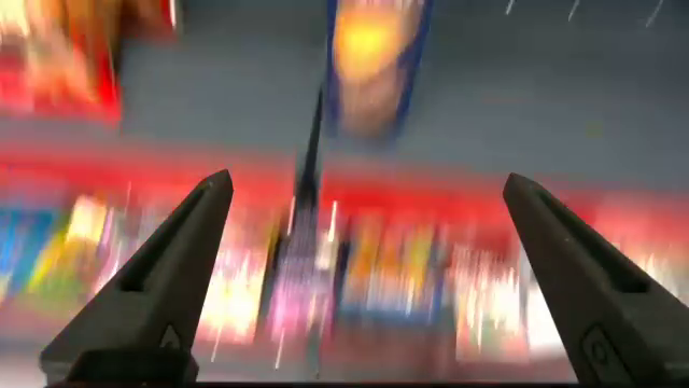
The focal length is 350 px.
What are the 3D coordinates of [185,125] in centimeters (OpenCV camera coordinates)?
(-11.5, -5.5, 26.3)

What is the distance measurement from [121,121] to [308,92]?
0.14 metres

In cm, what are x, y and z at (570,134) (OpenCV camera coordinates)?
(18.3, -5.3, 28.2)

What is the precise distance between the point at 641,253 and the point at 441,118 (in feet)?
0.58

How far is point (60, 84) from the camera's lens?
25.9 centimetres

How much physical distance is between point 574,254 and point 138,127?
0.28m

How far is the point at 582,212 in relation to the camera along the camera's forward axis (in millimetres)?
244

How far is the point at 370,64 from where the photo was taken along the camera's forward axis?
8.01 inches

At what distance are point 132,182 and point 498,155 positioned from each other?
26.5 centimetres

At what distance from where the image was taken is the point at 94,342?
0.07 m

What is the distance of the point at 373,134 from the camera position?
243 mm

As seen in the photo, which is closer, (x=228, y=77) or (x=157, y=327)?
(x=157, y=327)

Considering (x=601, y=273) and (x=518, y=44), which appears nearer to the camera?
(x=601, y=273)

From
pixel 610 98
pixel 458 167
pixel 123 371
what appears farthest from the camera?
pixel 610 98

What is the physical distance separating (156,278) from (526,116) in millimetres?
299

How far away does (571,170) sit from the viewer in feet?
0.84

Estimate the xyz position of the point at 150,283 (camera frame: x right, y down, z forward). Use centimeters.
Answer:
(-4.3, 1.9, 8.0)

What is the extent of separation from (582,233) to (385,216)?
162 millimetres

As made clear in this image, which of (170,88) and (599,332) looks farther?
(170,88)

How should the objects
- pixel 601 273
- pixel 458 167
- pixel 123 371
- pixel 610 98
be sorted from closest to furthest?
pixel 123 371
pixel 601 273
pixel 458 167
pixel 610 98

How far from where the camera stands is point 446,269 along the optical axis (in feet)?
0.85

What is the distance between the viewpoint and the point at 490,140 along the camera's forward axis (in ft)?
0.89

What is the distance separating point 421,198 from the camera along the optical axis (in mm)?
245
